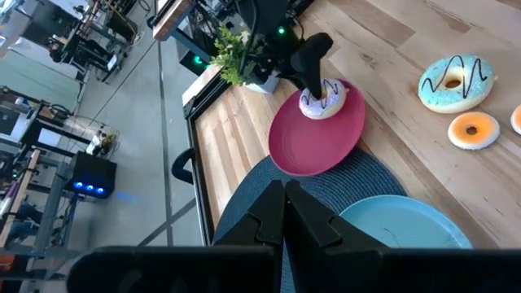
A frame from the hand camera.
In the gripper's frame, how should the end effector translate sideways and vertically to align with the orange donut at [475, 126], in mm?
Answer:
256 mm right / 30 mm down
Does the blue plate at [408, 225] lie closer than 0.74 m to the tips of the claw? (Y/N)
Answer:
Y
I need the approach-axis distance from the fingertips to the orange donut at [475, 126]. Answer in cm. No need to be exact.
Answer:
22 cm
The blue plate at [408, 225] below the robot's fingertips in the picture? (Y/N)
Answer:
Y
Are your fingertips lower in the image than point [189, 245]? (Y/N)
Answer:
N
